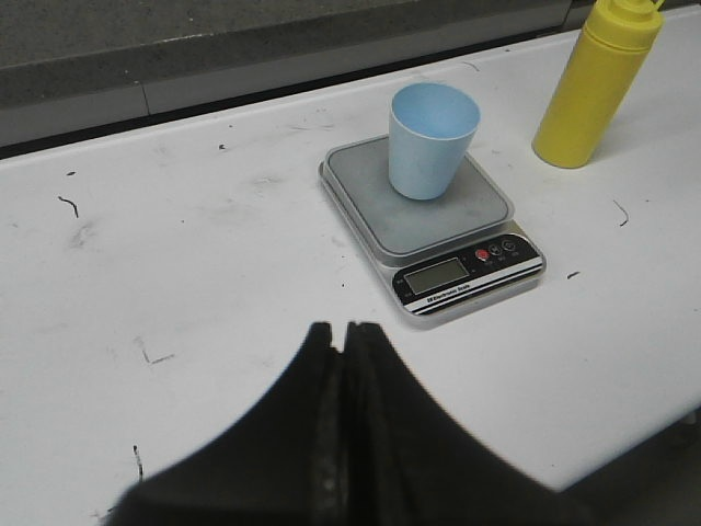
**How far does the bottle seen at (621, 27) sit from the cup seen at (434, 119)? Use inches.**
7.0

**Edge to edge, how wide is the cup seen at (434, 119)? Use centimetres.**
6.6

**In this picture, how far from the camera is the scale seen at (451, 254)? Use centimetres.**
47.1

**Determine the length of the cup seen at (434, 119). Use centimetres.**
10.0

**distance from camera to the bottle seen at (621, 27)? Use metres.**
0.466

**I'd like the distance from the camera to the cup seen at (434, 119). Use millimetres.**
477

